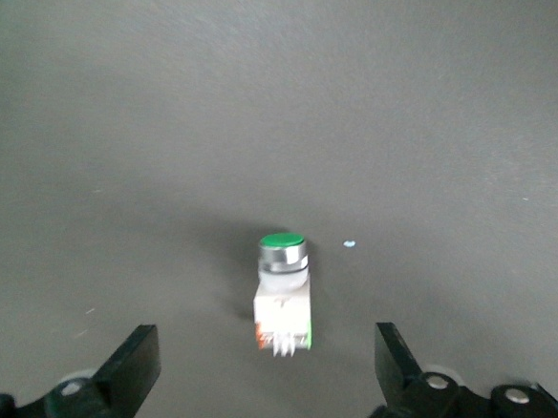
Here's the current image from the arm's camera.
The actual distance between the green-capped button @ x=282, y=294 and pixel x=131, y=410 is close to 9.8cm.
Between the green-capped button @ x=282, y=294 and pixel x=319, y=284, the nearer to the camera turns out to be the green-capped button @ x=282, y=294.
Looking at pixel x=131, y=410 and pixel x=339, y=360, the camera sits closer to pixel x=131, y=410.
The distance from the camera to pixel x=2, y=178 is 23.9cm.
Measured in 3D, the distance from pixel x=126, y=249 to pixel x=2, y=178 is 8.9cm.
